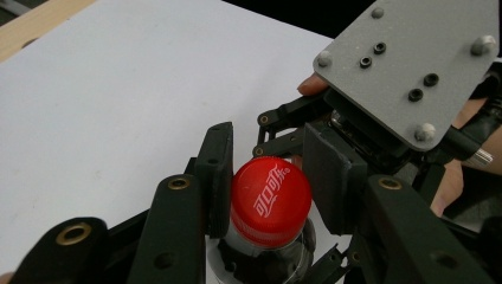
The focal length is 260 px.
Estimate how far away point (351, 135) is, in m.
0.150
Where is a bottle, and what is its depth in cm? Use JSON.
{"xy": [262, 255], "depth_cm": 10.5}
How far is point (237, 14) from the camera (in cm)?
45.5
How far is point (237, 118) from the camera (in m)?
0.336
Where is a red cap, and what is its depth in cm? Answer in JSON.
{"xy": [270, 186], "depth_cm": 9.5}
